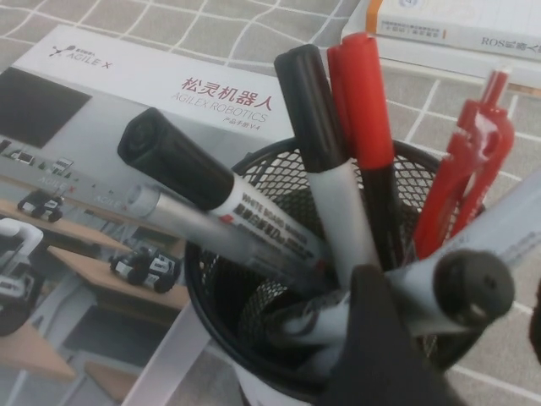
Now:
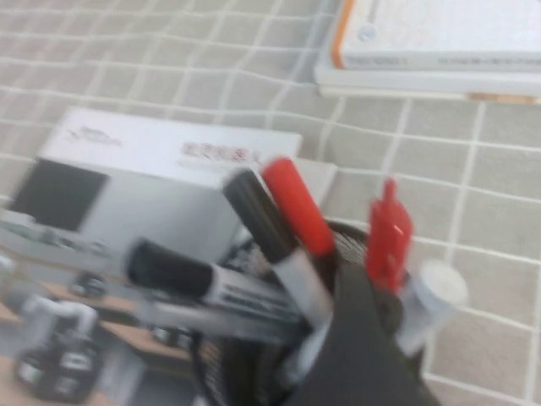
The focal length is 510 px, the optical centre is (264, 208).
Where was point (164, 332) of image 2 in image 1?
[126, 268]
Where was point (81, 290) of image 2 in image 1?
[31, 209]
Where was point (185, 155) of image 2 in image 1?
[185, 89]
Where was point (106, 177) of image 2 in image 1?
[87, 97]
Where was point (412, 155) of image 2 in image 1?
[437, 133]
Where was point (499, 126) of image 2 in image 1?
[534, 120]
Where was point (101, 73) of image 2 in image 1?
[100, 4]
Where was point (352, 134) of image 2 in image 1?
hidden
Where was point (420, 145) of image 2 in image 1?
[447, 125]
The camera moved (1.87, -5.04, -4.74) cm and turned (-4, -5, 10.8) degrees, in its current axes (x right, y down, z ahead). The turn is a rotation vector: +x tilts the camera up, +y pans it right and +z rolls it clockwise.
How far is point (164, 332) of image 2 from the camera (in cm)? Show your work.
In image 1: (126, 268)
Lens distortion: small
With the camera's turn undone = (126, 268) rotated by (4, 5, -10.8) degrees = (183, 252)
Disparity in y = 252 - 332 = -80 px
Pixels from centre = 252 - 208 = 44 px
Depth = (focal length * move down - pixels from centre * move ahead) / disparity = (510 * (-5.04) - 44 * (-4.74)) / (-80) = (-2570.4 - (-208.56)) / (-80) = -2361.84 / (-80) = 29.5 cm
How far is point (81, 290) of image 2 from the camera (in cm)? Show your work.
In image 1: (31, 209)
Lens distortion: small
With the camera's turn undone = (31, 209) rotated by (4, 5, -10.8) degrees = (84, 212)
Disparity in y = 212 - 290 = -78 px
Pixels from centre = 212 - 208 = 4 px
Depth = (focal length * move down - pixels from centre * move ahead) / disparity = (510 * (-5.04) - 4 * (-4.74)) / (-78) = (-2570.4 - (-18.96)) / (-78) = -2551.44 / (-78) = 32.7 cm
